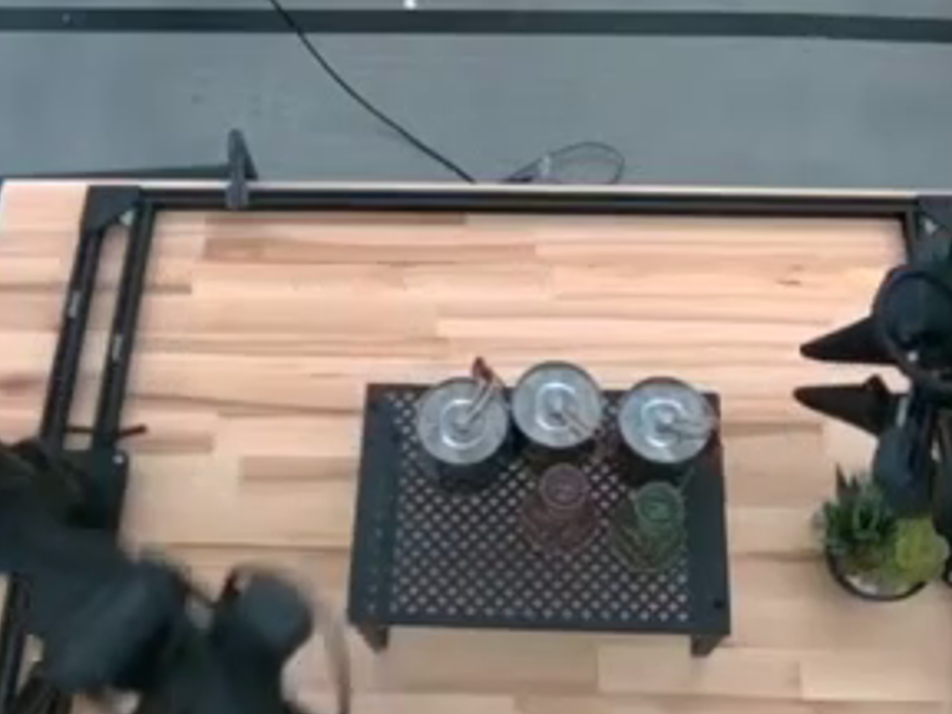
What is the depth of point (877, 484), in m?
0.585
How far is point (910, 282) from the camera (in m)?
0.579
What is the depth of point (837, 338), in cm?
67.8
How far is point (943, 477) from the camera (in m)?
0.608
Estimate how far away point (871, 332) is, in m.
0.664
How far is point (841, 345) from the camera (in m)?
0.683
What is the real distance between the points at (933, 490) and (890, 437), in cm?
4.0
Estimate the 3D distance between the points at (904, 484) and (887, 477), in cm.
0.9
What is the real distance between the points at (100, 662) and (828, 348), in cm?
47.1
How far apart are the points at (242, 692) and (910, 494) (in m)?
0.380
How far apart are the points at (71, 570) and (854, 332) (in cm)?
47.9
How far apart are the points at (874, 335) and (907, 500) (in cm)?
12.2
